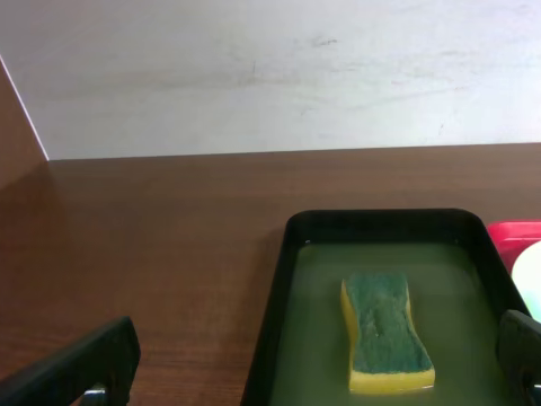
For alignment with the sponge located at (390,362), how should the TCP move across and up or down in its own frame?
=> Right by 4.7 cm and down by 12.6 cm.
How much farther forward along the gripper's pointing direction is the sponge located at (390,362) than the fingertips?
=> 9.8 cm.
